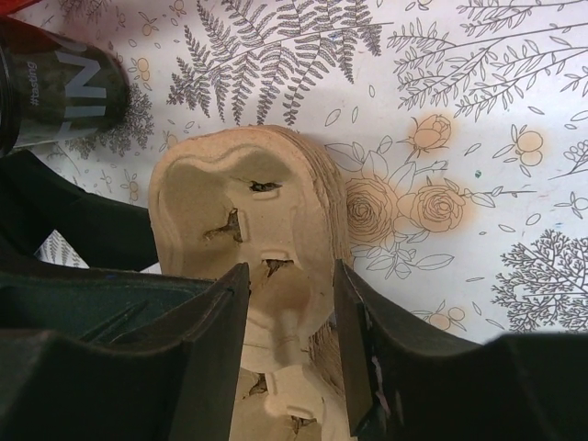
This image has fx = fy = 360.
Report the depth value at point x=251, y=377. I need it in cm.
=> 23.4
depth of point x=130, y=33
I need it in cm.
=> 26.4
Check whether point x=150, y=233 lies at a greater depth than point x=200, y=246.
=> yes
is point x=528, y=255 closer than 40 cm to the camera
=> yes
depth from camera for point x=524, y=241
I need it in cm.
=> 17.8
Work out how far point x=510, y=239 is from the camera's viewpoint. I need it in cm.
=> 18.1
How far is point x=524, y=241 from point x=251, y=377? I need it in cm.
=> 17.8
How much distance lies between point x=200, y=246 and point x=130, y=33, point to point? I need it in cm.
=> 17.9
